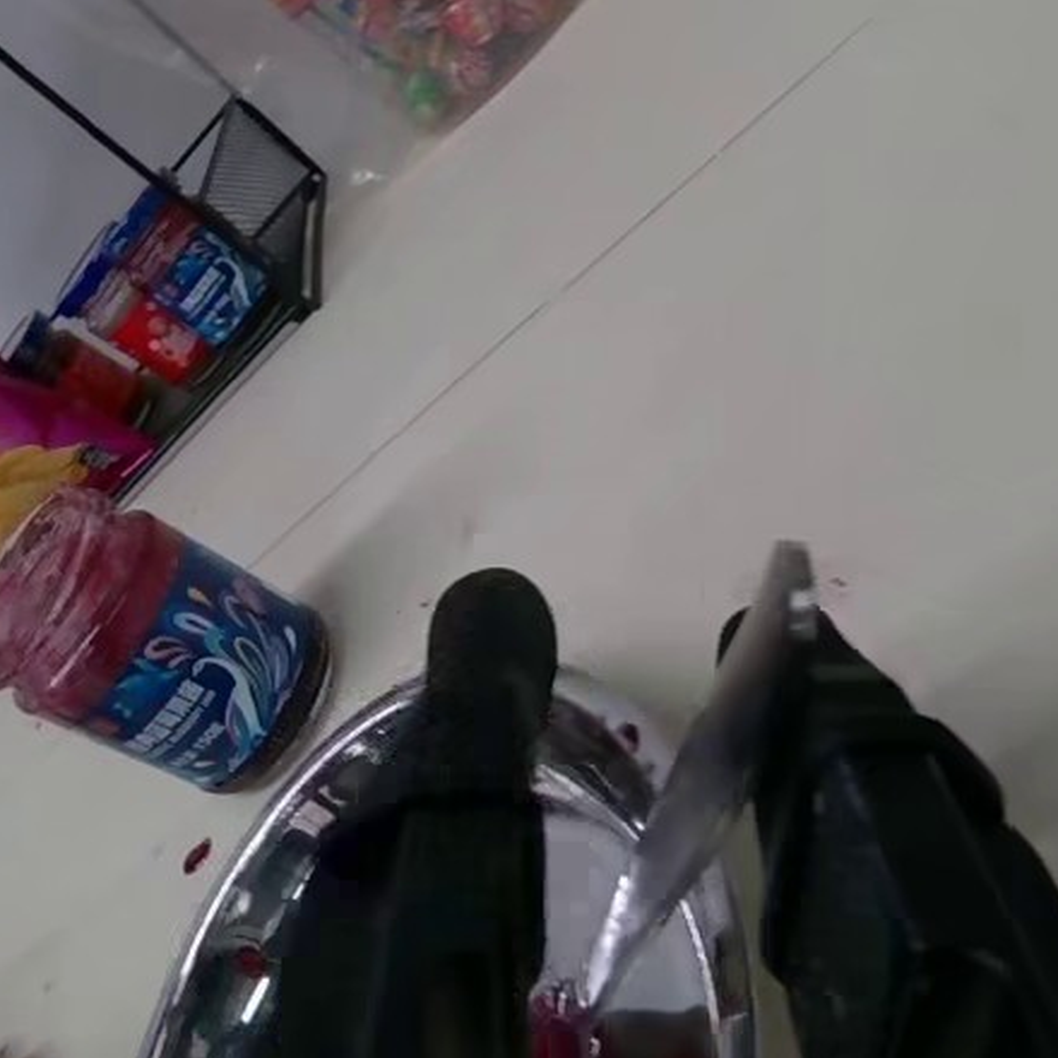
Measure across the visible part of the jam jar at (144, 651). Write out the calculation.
Actual size ≈ 5.7 cm
Opposite edges: (93, 739), (205, 548)
Apparent size = √((205 − 93)² + (739 − 548)²) = 221 px
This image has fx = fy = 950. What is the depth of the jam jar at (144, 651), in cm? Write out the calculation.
Depth = focal length × actual size ÷ apparent size = 950 × 5.7 ÷ 221 = 24.5 cm
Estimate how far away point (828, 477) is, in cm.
19.0
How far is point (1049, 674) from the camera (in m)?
0.14
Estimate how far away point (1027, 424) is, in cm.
16.4
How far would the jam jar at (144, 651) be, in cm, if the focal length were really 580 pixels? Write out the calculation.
Depth = focal length × actual size ÷ apparent size = 580 × 5.7 ÷ 221 = 15.0 cm
